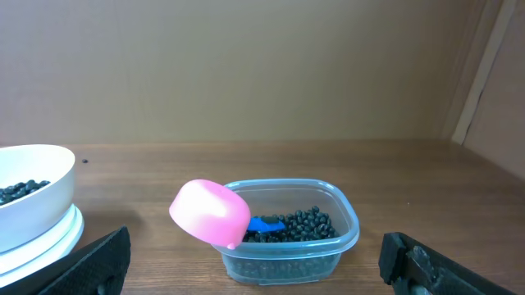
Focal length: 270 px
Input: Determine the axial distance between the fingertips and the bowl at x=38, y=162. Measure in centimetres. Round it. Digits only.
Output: 25
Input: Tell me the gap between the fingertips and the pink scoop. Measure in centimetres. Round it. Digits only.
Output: 13
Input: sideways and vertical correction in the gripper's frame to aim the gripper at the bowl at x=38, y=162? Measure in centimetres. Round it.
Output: 31 left, then 10 down
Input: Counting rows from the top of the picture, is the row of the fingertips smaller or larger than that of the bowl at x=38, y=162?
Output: larger
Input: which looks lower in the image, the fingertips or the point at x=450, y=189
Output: the fingertips
